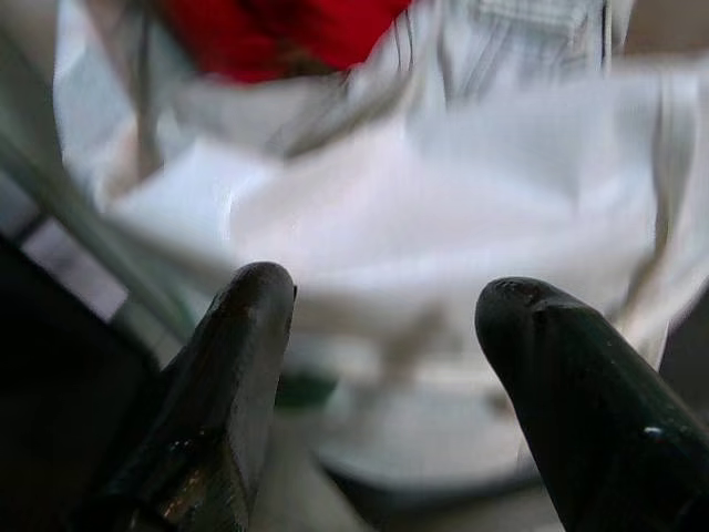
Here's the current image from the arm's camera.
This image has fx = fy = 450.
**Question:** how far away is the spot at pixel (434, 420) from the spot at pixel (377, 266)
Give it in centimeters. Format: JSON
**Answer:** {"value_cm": 12.0}

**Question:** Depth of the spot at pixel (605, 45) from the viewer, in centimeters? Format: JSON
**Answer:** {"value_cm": 21.7}

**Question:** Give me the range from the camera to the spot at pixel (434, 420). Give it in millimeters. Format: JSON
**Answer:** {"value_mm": 222}

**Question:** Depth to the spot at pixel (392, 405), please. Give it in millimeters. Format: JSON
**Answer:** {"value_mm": 215}

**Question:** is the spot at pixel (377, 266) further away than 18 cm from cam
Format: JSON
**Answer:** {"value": false}

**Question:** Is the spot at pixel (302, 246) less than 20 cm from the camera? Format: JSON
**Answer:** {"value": true}

